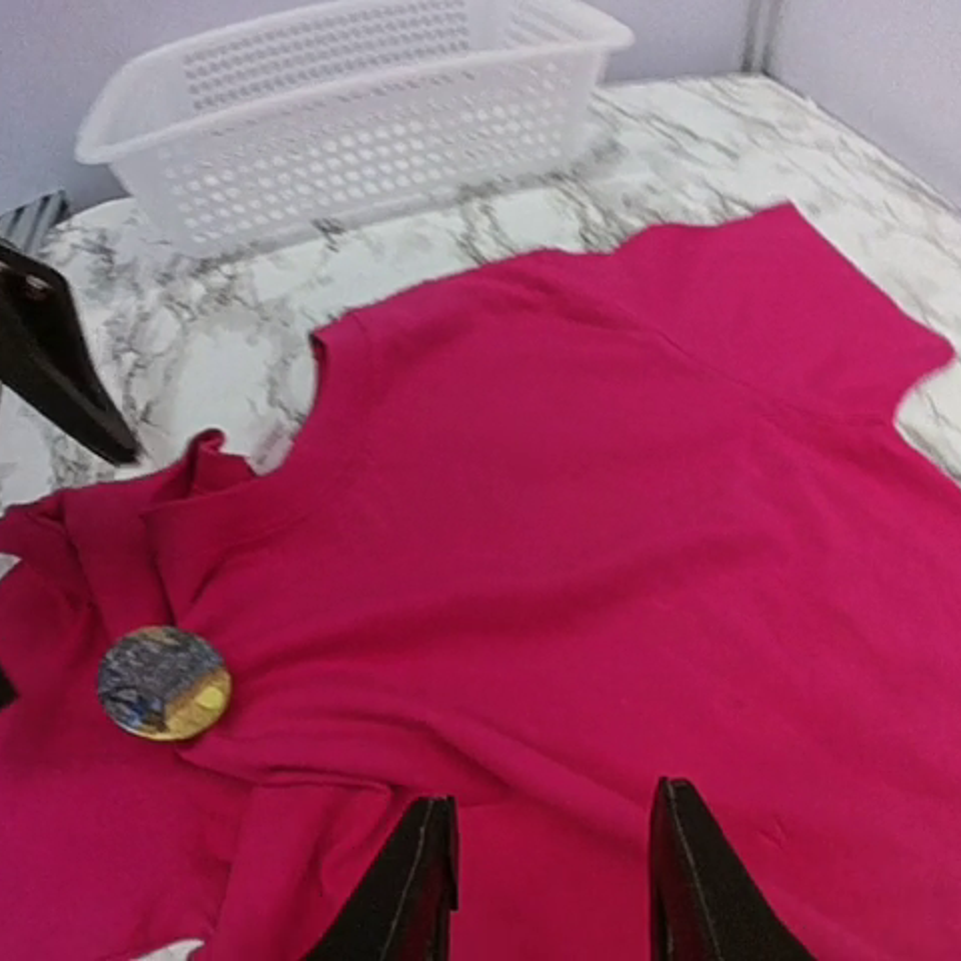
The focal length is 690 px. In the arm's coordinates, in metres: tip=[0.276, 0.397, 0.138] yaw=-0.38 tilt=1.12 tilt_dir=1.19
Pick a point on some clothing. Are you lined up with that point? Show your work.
Clothing: at (597, 531)
Where the gripper would land, going straight down: (534, 886)
Gap right in the image: about 0.027 m
Gap up in the image: about 0.135 m
Image right, in the arm's axes = (cos(yaw), sin(yaw)) = (cos(-0.38), sin(-0.38)) = (0.929, -0.371)
Image up, in the arm's axes = (-sin(yaw), cos(yaw)) = (0.371, 0.929)
Move = gap right * image right + gap up * image up = 0.027 * (0.929, -0.371) + 0.135 * (0.371, 0.929) = (0.075, 0.115) m
New position = tip + move = (0.276, 0.397) + (0.075, 0.115) = (0.351, 0.512) m
Length of the move = sqrt(0.075^2 + 0.115^2) = 0.137 m
Lined up (within 0.02 m)? 0.137 >= 0.02, so no
